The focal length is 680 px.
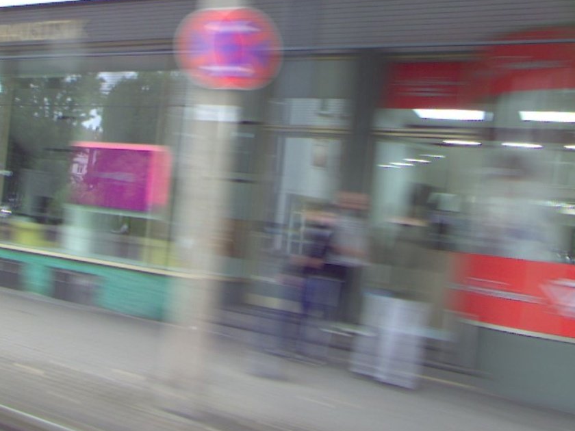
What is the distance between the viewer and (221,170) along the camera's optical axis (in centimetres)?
1311

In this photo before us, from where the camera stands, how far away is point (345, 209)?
831cm

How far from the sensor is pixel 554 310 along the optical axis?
7.25 m

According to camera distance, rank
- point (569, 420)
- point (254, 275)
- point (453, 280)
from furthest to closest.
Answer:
point (254, 275) → point (453, 280) → point (569, 420)

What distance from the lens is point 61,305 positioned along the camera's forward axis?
352 inches

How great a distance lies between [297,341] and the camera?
766 centimetres

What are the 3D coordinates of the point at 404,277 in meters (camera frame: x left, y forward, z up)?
(-1.12, 6.93, -0.59)

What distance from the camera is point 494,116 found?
9.28 m

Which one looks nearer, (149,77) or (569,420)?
(569,420)

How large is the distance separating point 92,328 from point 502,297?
449 cm

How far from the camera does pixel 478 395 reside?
23.8 feet

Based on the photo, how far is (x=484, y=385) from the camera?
24.6ft

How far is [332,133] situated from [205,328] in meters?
2.97

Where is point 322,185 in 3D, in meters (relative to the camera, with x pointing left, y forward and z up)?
(-0.51, 11.10, 0.47)

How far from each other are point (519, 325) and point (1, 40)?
6.72m

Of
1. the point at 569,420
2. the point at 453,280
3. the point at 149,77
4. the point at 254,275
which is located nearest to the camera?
the point at 569,420

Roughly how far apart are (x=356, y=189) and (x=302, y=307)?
186cm

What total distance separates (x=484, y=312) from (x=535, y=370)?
2.41 feet

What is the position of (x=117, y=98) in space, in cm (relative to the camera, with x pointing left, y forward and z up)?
(280, 1083, 185)

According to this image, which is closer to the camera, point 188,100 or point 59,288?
point 59,288

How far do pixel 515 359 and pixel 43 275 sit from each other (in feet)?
20.7

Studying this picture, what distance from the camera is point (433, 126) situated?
1038 cm

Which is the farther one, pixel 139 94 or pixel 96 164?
pixel 139 94
